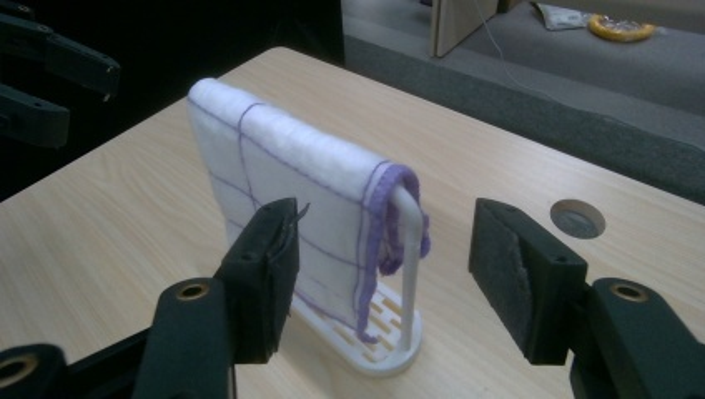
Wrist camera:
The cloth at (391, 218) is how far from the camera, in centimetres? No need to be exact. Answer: about 16cm
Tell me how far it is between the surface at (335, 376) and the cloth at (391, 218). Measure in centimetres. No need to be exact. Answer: about 18cm
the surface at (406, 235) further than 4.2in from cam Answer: yes
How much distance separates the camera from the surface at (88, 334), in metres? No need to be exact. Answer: about 0.32m
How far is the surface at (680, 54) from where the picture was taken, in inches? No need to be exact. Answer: about 63in
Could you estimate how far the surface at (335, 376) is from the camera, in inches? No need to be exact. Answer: about 11in
